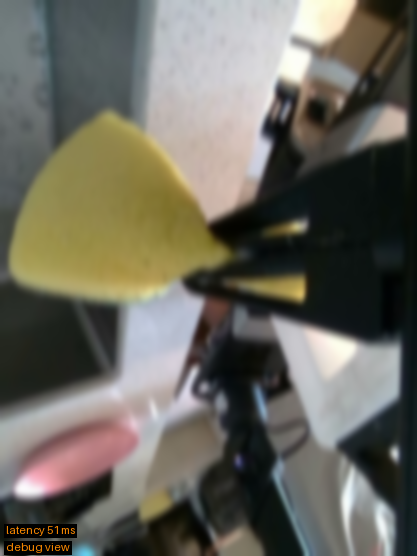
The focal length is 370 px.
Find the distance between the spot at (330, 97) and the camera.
Approx. 778mm
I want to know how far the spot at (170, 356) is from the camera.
Approx. 535mm
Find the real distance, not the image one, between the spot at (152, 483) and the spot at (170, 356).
Approx. 1003mm
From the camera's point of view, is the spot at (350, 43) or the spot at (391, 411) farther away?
The spot at (350, 43)
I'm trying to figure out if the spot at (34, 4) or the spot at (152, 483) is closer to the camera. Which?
The spot at (34, 4)
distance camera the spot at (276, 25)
Approx. 252mm
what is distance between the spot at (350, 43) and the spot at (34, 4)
Approx. 1246mm
